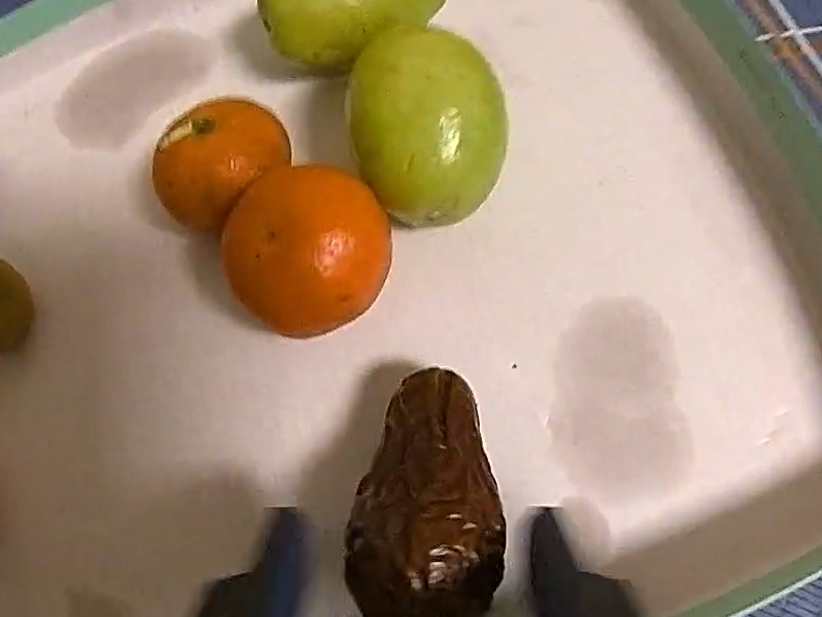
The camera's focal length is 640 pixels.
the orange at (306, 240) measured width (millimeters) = 36
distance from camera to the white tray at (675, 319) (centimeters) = 15.0
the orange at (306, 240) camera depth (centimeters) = 12.8
